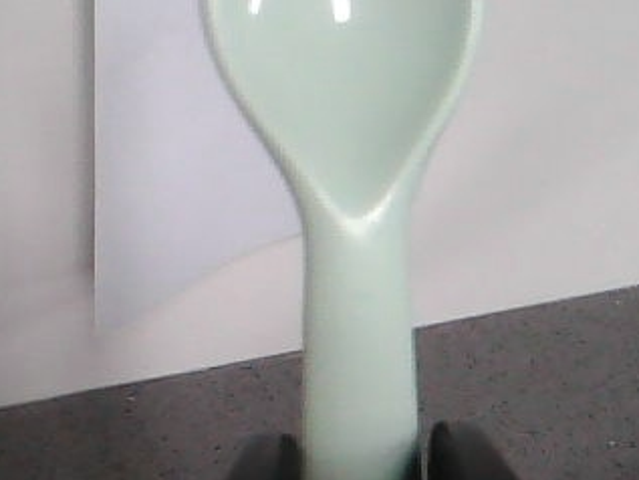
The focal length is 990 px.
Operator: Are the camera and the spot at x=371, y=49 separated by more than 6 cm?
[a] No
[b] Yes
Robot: b
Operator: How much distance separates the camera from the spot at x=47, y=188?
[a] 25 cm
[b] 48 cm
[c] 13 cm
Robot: b
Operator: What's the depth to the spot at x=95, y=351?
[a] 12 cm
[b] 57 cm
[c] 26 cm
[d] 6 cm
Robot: b
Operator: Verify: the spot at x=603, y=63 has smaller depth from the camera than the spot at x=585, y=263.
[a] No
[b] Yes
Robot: b
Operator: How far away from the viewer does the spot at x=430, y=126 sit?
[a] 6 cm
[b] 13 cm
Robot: b
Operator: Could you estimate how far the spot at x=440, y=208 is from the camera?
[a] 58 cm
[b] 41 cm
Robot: a
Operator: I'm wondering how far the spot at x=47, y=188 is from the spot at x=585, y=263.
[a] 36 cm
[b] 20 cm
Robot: a
